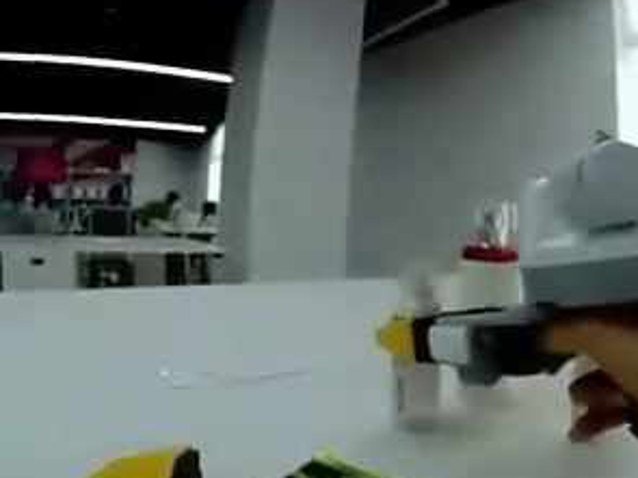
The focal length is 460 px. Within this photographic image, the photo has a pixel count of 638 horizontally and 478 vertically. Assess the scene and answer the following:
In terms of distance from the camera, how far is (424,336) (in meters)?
0.256

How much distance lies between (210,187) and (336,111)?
2.817 metres

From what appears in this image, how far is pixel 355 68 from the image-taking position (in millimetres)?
3013

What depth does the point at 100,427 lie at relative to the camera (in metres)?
0.284

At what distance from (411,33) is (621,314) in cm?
396.1

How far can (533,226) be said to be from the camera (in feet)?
0.666

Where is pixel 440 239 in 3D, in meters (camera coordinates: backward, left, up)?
(-3.261, -0.882, 0.000)

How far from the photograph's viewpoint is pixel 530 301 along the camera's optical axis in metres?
0.202

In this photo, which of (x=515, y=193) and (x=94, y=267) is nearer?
(x=515, y=193)

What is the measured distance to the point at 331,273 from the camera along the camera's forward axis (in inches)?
118.71

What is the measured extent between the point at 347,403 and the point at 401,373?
74 mm

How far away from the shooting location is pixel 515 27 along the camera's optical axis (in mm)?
2659

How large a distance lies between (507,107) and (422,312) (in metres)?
2.840

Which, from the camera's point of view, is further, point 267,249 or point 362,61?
point 362,61

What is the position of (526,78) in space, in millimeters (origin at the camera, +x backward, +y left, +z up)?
(-2591, -1286, 1048)

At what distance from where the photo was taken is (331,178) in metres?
2.981

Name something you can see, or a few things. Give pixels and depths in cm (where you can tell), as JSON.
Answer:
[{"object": "white table", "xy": [48, 390]}, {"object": "square white column", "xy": [290, 130], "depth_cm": 283.5}]

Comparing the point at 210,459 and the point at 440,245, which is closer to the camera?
the point at 210,459
